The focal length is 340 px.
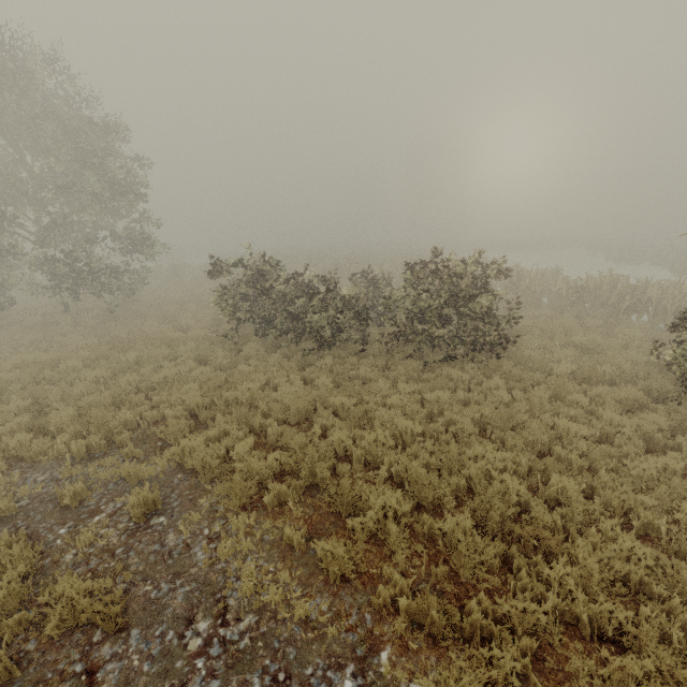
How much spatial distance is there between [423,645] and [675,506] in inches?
163

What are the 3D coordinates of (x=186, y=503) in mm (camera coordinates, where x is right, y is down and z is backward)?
(-2740, 2796, -5984)

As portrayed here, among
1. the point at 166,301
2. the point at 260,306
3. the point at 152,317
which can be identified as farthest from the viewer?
the point at 166,301

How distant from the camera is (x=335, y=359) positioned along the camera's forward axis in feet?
36.1

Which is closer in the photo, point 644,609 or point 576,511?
point 644,609

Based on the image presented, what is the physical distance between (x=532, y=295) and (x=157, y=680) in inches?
791

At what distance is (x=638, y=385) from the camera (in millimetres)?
8461

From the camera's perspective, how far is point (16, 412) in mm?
8703

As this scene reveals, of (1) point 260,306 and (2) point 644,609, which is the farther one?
(1) point 260,306

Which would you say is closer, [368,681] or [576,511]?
[368,681]

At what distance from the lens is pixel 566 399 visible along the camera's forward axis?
8.31 meters

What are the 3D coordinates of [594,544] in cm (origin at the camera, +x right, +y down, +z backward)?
(344, 276, -471)

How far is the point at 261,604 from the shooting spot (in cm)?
432

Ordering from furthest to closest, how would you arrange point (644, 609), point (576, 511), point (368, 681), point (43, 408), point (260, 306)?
point (260, 306) > point (43, 408) > point (576, 511) > point (644, 609) > point (368, 681)

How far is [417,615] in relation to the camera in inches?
158

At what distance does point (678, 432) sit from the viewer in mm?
7188

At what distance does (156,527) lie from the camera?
553 cm

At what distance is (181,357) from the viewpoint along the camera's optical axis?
12047mm

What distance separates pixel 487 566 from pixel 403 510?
50.6 inches

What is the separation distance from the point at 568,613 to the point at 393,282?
21.3 metres
